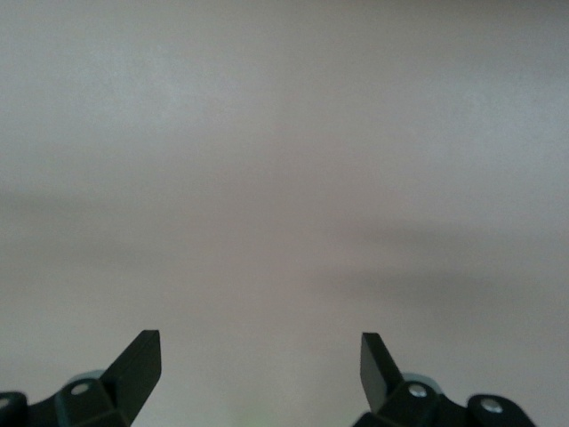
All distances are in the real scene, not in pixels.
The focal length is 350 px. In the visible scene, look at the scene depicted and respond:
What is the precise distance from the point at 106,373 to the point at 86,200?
53.4cm

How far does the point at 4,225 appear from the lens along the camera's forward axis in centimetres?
58.2

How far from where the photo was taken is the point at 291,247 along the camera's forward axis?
0.574 metres

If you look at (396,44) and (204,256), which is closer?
(396,44)

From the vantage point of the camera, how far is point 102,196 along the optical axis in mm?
566

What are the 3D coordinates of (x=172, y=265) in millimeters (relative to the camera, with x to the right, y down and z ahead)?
(-195, 87, 587)

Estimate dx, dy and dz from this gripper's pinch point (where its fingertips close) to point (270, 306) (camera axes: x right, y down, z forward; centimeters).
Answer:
(-1.7, 9.9, 43.3)

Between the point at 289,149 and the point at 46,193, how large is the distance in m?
0.411

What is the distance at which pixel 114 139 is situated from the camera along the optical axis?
54.7 centimetres

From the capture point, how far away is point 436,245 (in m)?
0.566

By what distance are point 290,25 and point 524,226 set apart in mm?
486

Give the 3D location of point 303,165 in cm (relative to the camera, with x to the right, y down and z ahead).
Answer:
(2.7, -7.8, 54.6)

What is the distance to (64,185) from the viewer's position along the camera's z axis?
56.4 cm

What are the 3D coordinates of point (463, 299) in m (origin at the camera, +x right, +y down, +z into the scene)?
(0.302, 0.144, 0.583)

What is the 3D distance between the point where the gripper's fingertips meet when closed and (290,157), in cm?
40.9

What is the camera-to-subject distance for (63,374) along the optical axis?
63.8cm

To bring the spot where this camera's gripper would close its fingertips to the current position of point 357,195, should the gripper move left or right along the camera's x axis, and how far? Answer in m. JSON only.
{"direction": "right", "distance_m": 0.125}

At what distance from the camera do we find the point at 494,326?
0.591 metres

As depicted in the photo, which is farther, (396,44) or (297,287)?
(297,287)

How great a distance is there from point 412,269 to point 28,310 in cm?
68.1

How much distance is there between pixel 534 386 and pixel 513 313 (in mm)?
150

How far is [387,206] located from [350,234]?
7.3cm

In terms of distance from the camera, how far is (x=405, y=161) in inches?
21.25

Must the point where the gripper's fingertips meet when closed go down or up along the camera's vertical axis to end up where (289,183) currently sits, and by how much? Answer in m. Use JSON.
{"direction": "up", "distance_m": 0.110}
